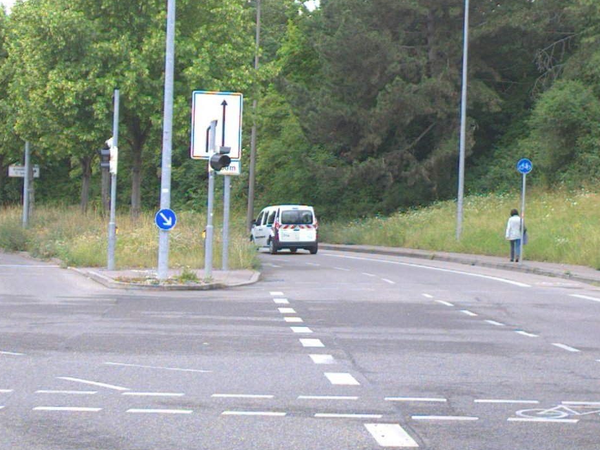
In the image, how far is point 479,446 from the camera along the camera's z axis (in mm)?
14180

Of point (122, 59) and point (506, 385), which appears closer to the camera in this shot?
point (506, 385)

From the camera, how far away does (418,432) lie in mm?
15001

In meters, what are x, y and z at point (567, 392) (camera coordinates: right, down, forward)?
(2.29, 1.43, 18.94)

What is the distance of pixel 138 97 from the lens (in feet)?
201

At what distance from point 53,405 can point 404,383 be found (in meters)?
4.21

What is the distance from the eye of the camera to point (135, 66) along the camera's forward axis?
202 ft

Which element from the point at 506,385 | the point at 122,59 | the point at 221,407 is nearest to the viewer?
the point at 221,407

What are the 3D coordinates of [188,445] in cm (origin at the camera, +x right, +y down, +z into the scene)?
(-70, 138, 1387)

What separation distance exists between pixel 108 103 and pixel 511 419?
45.9 meters

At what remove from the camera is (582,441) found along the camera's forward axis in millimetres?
14653

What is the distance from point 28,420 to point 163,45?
46.6 meters

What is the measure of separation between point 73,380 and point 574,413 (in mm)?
4866

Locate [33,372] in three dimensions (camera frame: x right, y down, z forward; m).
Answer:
(-2.48, 1.37, 20.62)

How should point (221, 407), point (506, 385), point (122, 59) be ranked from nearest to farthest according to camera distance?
point (221, 407)
point (506, 385)
point (122, 59)

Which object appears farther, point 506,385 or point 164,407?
point 506,385

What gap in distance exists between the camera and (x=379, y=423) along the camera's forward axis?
15715mm

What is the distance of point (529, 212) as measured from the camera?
79055mm

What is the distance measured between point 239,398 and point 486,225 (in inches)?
2435

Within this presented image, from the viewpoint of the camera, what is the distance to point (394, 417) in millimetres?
16198

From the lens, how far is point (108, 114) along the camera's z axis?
202ft

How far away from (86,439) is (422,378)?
677cm
